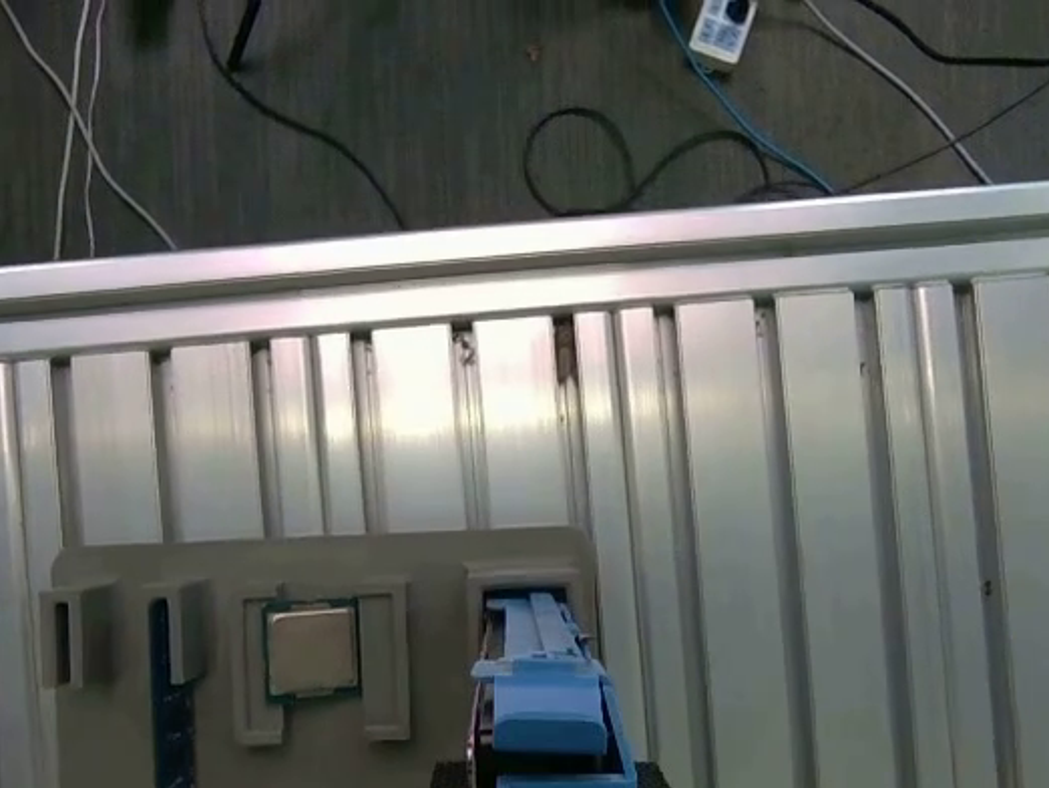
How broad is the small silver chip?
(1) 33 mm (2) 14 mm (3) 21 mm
(1) 33 mm
